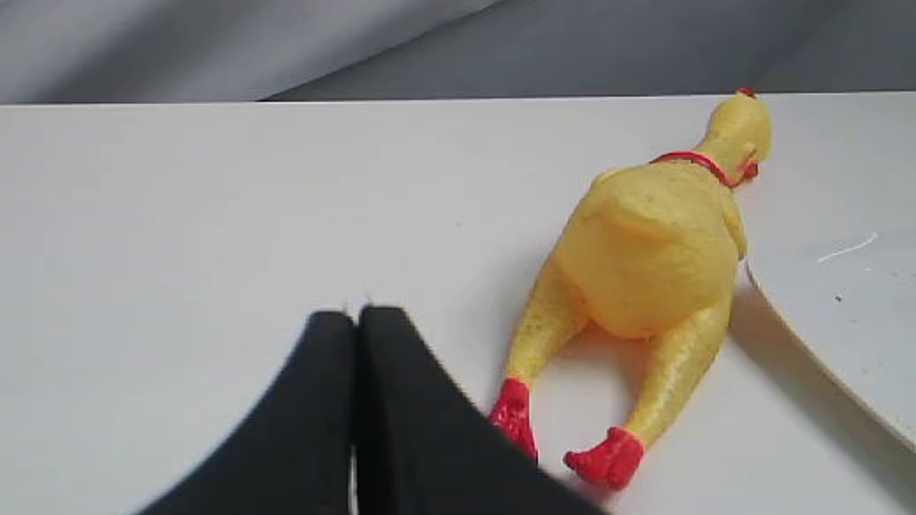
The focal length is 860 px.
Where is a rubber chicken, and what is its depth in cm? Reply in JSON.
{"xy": [647, 264], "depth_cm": 35.8}
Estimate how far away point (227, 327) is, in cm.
41.9
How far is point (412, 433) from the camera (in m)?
0.083
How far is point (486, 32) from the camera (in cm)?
85.9
